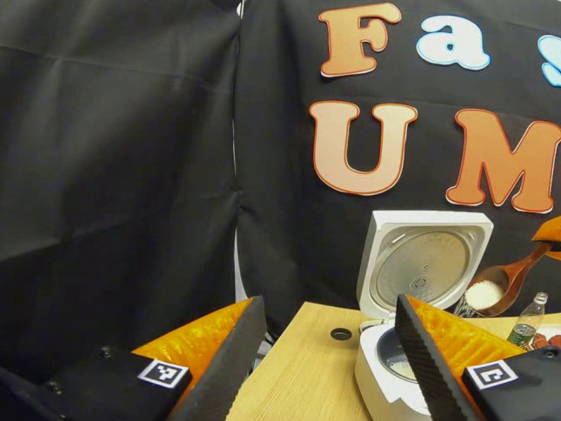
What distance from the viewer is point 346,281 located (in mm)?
898

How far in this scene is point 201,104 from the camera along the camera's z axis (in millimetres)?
757

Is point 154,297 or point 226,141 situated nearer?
point 154,297

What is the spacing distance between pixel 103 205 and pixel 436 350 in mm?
629

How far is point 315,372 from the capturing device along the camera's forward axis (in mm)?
513

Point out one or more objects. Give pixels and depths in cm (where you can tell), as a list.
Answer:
- wooden spoon (490, 292): 27.5 cm
- white rice cooker (392, 398)
- wooden table (295, 416)

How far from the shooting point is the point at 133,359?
3.07 inches

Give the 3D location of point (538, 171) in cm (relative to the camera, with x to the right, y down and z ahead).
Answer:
(72.1, -11.0, 52.6)

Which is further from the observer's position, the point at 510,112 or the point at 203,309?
the point at 203,309

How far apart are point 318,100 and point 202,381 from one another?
0.852m

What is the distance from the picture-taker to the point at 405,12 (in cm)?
59.9

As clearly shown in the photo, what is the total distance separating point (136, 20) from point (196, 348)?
0.756 m

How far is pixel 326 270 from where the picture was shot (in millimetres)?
936

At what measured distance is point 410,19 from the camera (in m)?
0.600

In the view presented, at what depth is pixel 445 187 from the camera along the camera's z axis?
667 mm

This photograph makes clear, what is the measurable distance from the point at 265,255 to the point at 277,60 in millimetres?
781

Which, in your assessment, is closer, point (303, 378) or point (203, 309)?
point (303, 378)

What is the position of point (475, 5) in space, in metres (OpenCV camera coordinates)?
(0.592, -0.756, 0.487)
